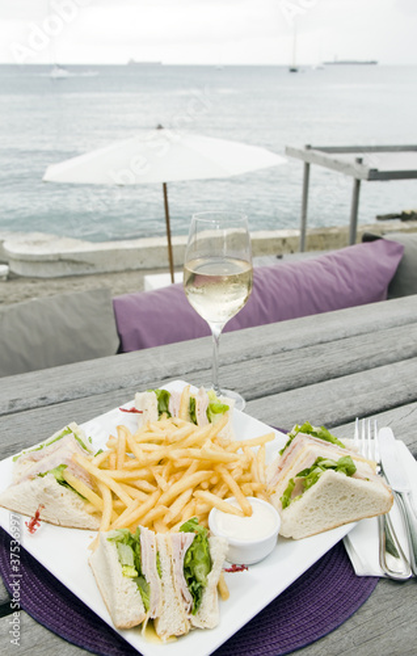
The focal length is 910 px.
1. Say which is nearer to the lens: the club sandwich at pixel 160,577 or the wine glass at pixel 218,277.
The club sandwich
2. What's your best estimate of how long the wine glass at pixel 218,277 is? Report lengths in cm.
Approx. 21.1 centimeters
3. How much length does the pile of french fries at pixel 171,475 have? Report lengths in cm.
Approx. 18.1 centimeters
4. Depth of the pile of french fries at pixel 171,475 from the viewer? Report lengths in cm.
Approx. 87.4 centimeters
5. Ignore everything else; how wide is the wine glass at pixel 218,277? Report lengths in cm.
Approx. 8.0 centimeters
